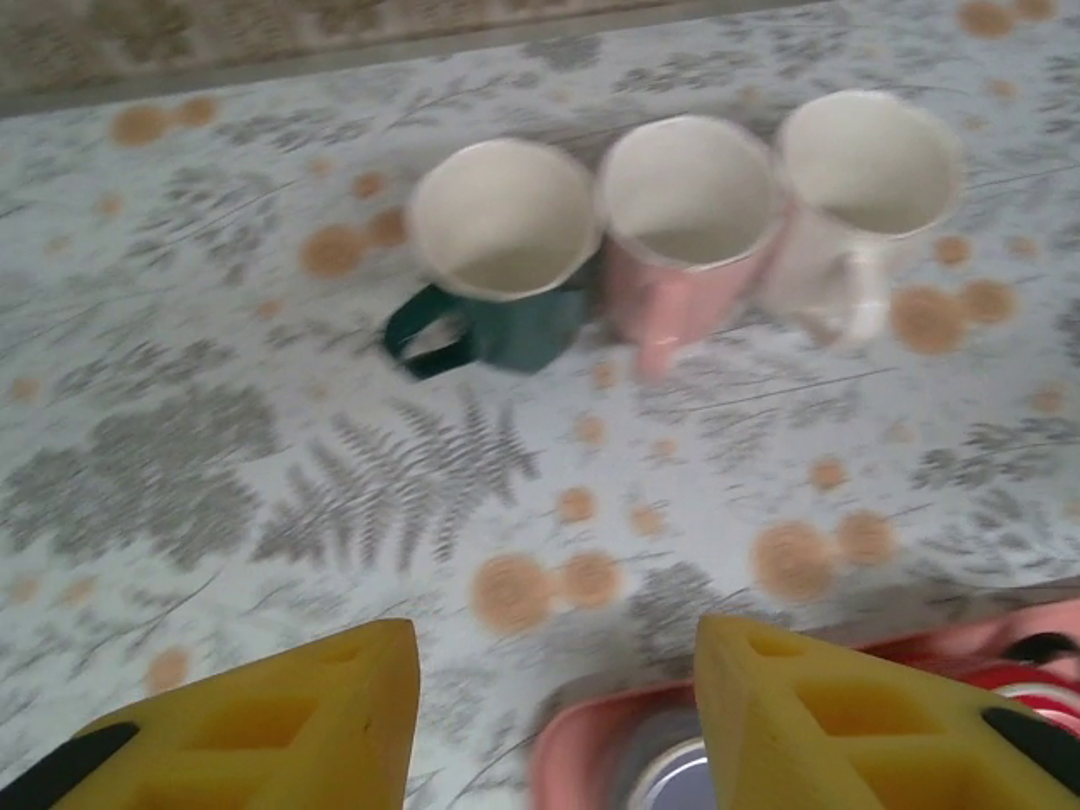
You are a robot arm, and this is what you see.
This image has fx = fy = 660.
1. If the teal handle tows the pink mug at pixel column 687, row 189 behind it, which way is the pair heading in the image, left or right?
left
2. To set a block down between the teal handle and the pink mug in the image, which side of the pink mug should it go on, left or right?
left
